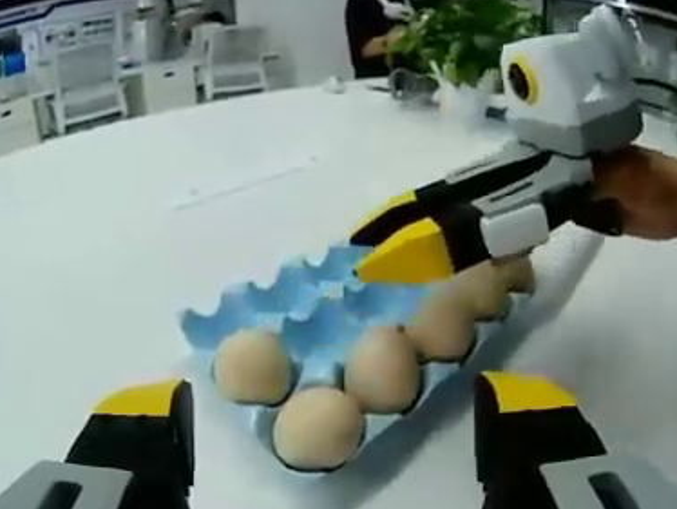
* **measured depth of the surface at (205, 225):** 40.6 cm
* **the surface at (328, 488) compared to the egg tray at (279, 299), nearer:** the surface at (328, 488)
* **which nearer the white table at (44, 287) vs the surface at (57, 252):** the white table at (44, 287)
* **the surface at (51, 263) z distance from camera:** 32.6 cm
